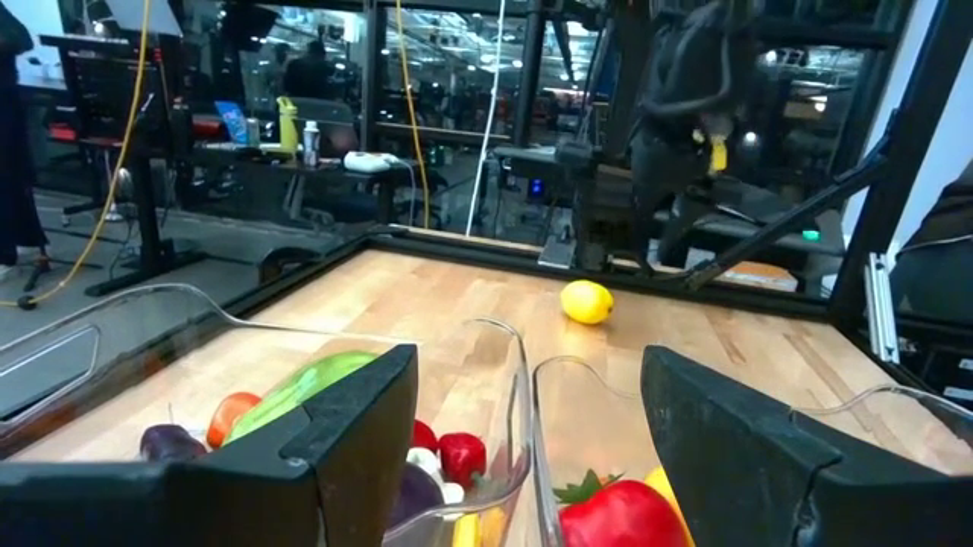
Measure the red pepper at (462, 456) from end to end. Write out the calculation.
Actual size ~ 3.2 cm
Endpoints: (462, 433), (462, 485)
Size in pixels = 485 - 433 = 52 px
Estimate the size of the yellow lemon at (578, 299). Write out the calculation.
Actual size ~ 6.2 cm
Endpoints: (561, 294), (610, 310)
Size in pixels = sqrt((610 - 561)**2 + (310 - 294)**2) = 52 px
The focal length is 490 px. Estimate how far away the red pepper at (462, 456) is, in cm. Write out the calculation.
Depth = focal length * actual size / size in pixels = 490 * 3.2 / 52 = 30.2 cm
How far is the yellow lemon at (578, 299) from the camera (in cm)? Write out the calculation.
Depth = focal length * actual size / size in pixels = 490 * 6.2 / 52 = 58.4 cm
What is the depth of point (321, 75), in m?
3.06
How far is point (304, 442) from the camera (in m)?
0.06
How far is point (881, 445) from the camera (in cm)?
41.7
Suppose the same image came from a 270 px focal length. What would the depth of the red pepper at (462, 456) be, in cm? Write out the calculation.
Depth = focal length * actual size / size in pixels = 270 * 3.2 / 52 = 16.6 cm
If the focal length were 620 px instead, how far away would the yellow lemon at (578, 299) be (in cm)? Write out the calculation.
Depth = focal length * actual size / size in pixels = 620 * 6.2 / 52 = 73.9 cm
